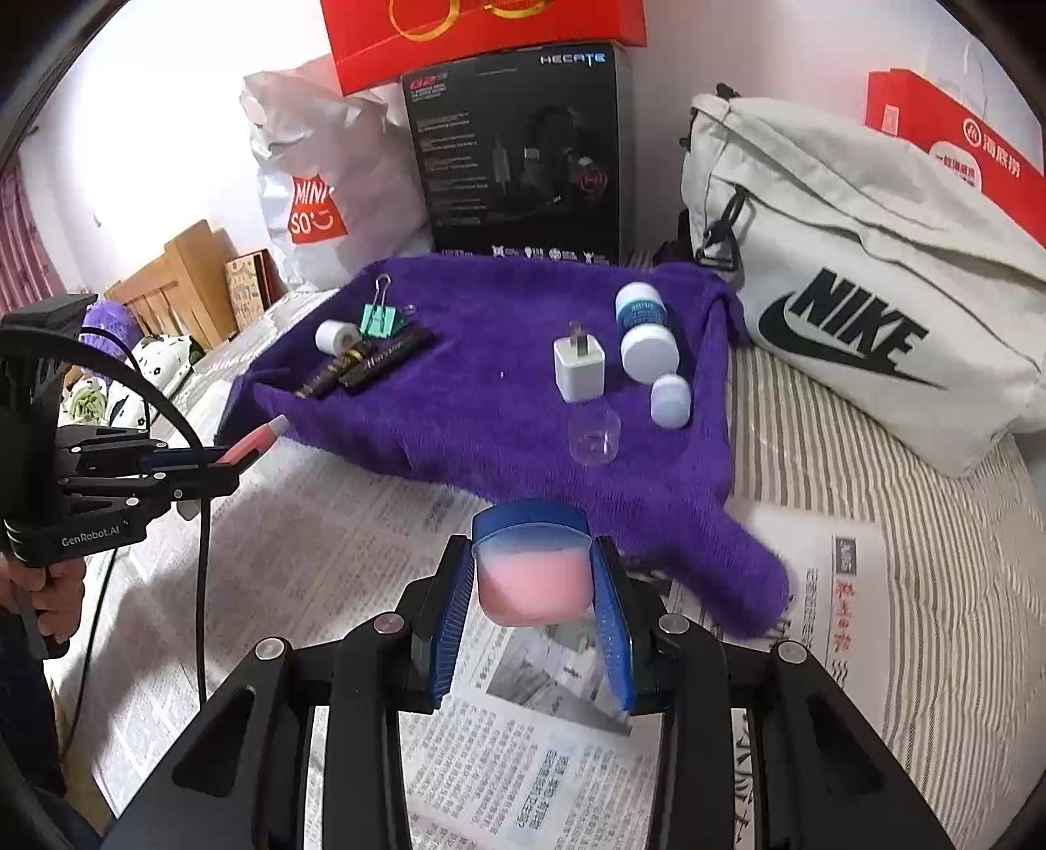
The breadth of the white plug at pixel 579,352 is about 3 cm.
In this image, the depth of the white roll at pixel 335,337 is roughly 28 cm.
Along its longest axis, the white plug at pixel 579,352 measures 5 cm.
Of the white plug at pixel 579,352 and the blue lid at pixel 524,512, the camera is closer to the blue lid.
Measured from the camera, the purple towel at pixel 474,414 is 24 cm away.
